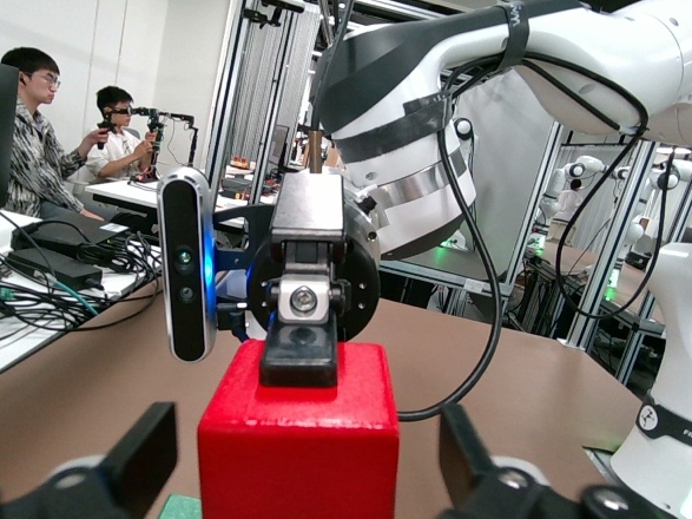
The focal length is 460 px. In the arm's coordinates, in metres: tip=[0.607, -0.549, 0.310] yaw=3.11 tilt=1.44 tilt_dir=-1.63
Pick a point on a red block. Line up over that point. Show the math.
Red block: pixel (301, 438)
Going straight down, the gripper lands at: (309, 413)
Gap right in the image: about -0.004 m
Gap up in the image: about -0.036 m
Image right, in the arm's axes = (cos(yaw), sin(yaw)) = (cos(3.11), sin(3.11)) = (-1.000, 0.032)
Image up, in the arm's axes = (-sin(yaw), cos(yaw)) = (-0.032, -1.000)
Move = gap right * image right + gap up * image up = -0.004 * (-1.000, 0.032) + (-0.036) * (-0.032, -1.000) = (0.005, 0.036) m
Goal = tip + move = (0.607, -0.549) + (0.005, 0.036) = (0.612, -0.513) m
Length of the move = sqrt(0.005^2 + 0.036^2) = 0.036 m
Lined up before moving (within 0.02 m)? 0.036 >= 0.02, so no
